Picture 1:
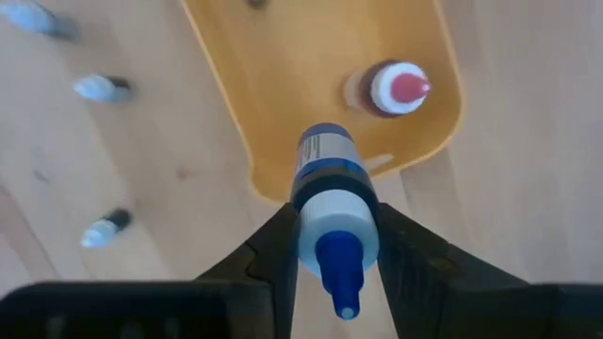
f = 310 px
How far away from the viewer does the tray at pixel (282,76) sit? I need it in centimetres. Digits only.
25.2
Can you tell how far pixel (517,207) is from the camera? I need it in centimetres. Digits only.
29.2
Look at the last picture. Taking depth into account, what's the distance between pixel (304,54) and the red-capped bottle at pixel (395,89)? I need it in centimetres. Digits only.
11.6
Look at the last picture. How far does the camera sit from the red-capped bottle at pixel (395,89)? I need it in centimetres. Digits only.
15.7
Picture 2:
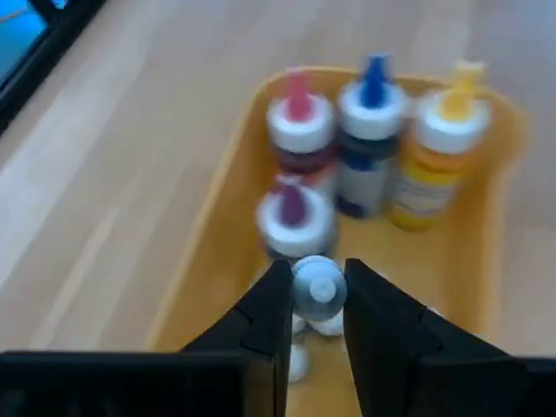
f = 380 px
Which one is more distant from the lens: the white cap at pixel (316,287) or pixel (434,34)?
pixel (434,34)
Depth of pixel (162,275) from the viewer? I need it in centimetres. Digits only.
26.3
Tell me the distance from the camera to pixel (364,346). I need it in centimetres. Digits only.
6.7
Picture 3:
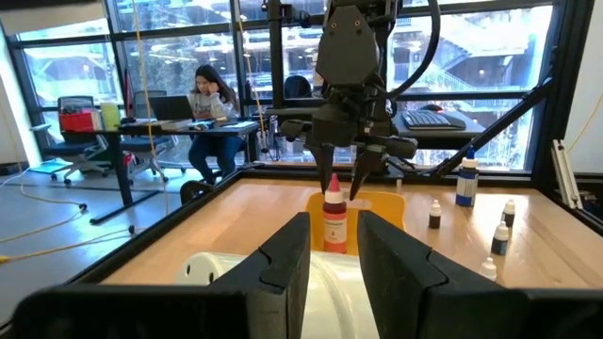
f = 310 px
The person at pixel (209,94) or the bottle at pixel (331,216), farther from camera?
person
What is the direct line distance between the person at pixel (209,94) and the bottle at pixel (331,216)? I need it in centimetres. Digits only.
256.2
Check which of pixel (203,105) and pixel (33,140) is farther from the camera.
pixel (33,140)
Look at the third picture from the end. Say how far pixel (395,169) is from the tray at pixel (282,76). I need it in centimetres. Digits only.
12.2
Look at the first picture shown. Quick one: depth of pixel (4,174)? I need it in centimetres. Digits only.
25.6
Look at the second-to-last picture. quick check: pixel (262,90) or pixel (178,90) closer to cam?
pixel (262,90)
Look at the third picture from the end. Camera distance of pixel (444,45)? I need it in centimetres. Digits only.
18.4
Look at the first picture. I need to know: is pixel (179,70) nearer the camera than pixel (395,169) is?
nope
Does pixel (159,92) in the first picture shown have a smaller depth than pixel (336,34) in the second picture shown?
yep
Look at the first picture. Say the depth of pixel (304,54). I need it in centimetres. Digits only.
24.9
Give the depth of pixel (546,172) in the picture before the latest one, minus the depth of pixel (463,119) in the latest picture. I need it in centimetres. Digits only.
-115.8
